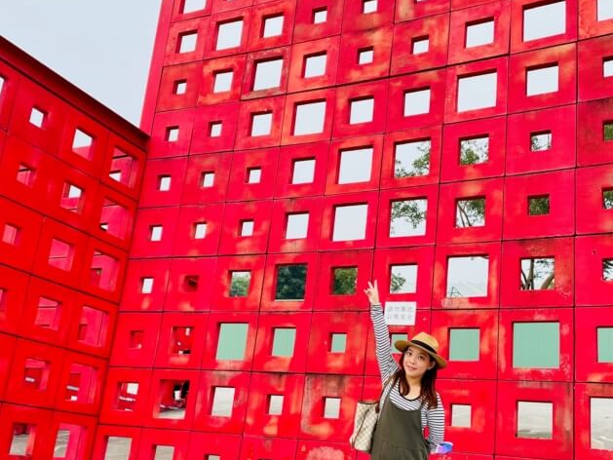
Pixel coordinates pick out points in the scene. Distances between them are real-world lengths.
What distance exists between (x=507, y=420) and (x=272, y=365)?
115 inches

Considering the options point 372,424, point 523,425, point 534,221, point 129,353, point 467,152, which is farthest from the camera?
point 467,152

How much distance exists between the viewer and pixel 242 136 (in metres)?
9.14

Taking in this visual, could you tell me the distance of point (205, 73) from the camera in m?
9.86

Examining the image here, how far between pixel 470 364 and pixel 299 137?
3.93 m

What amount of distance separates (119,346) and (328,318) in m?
3.24

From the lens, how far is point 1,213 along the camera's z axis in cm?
763

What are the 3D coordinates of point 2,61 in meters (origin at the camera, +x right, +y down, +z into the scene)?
(-3.75, -2.06, 7.95)

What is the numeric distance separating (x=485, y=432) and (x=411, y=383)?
2.51 m

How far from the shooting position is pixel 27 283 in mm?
7855

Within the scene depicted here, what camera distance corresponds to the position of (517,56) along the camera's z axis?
765 cm

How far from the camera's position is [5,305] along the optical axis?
7654 millimetres

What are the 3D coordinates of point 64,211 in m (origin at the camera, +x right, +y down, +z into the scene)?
(-3.23, -0.23, 8.43)

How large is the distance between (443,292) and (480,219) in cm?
1201

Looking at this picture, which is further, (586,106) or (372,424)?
(586,106)

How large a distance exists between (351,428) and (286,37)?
5.78 m

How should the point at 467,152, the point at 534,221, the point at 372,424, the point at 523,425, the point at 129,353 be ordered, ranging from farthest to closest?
the point at 467,152 → the point at 523,425 → the point at 129,353 → the point at 534,221 → the point at 372,424

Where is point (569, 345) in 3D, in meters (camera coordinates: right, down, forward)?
(2.74, 1.20, 6.24)

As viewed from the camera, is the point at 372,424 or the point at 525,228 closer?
the point at 372,424

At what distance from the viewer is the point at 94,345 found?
8662mm

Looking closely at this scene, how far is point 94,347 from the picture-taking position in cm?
862

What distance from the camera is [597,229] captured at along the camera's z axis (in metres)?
6.49
